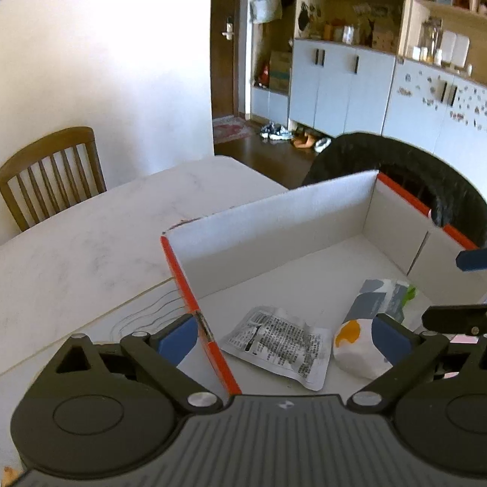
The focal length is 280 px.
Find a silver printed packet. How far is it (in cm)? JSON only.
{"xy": [281, 345], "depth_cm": 26.6}
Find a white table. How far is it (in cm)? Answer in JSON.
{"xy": [82, 255], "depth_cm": 35.5}
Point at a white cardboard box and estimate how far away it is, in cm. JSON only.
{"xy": [273, 232], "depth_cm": 32.1}
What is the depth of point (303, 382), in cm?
24.9
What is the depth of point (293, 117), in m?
2.434
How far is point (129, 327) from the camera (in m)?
0.284
